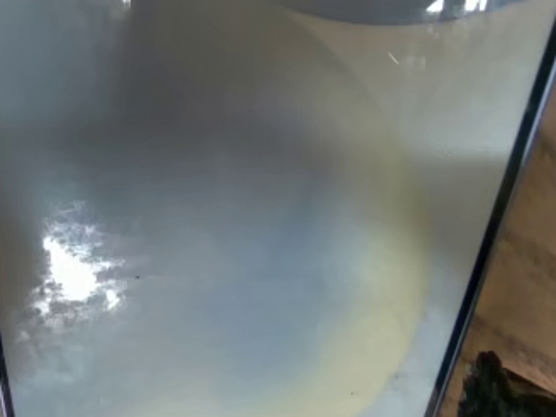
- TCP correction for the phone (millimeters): 5 to the right, 57 up
